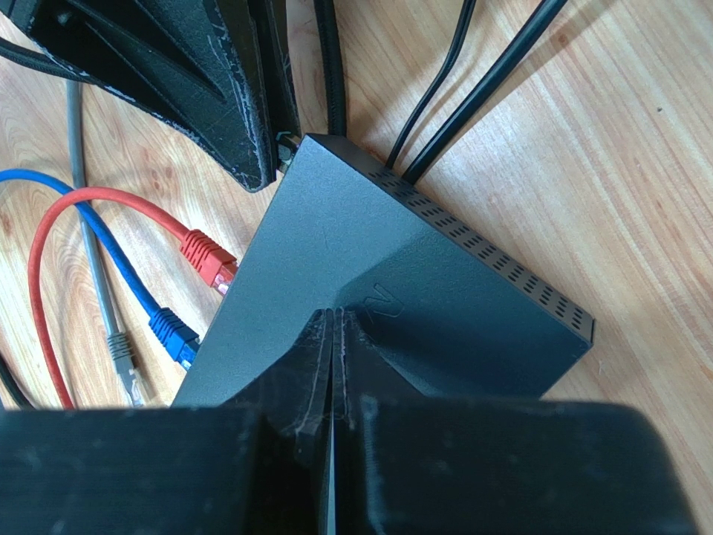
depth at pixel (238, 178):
16 centimeters
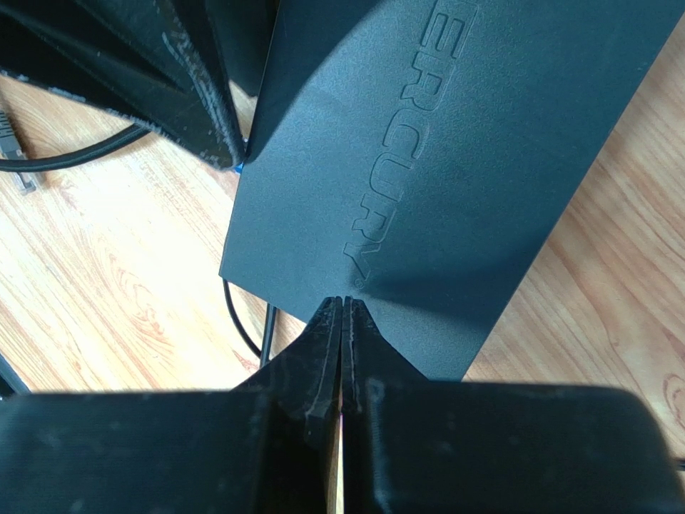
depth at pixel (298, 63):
14 centimeters
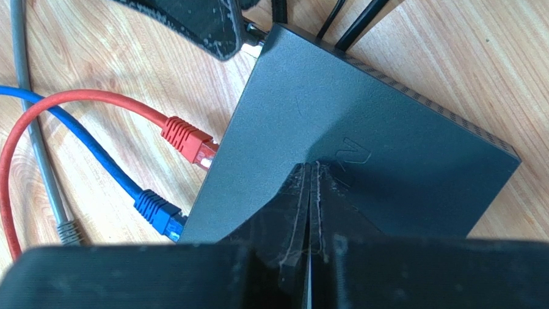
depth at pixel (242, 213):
17 centimeters
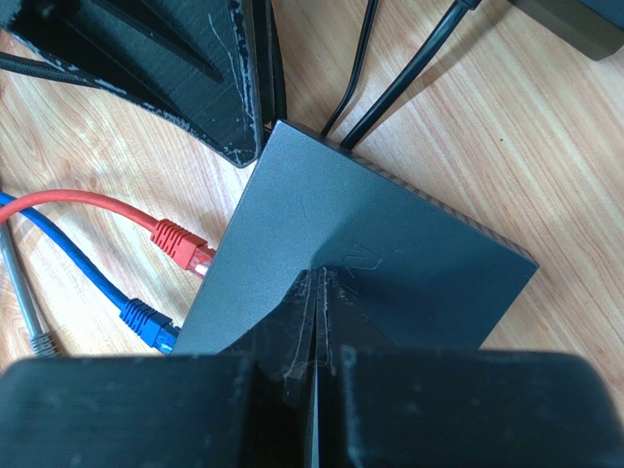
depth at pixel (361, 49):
16 centimeters
